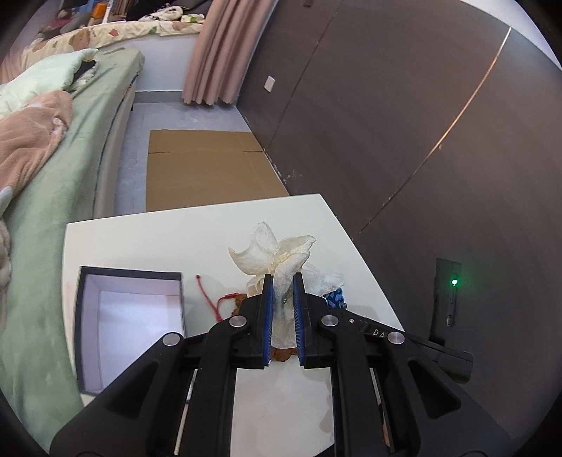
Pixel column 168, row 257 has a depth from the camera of 23.7 cm.
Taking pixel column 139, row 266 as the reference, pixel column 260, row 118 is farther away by 106.2 cm.
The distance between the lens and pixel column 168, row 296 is 20.7 cm.
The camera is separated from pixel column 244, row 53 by 114.6 cm.
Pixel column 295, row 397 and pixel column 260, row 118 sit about 141.2 cm from each other.
